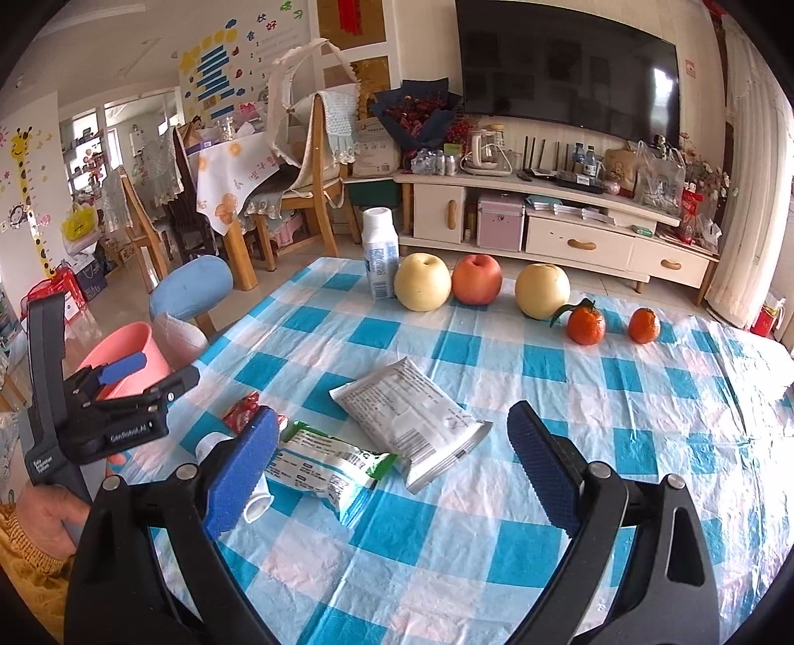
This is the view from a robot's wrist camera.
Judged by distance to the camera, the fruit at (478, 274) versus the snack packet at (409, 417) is farther.
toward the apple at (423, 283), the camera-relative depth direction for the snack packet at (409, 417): farther
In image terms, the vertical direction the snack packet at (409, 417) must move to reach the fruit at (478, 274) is up.
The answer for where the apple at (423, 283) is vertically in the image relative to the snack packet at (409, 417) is up.
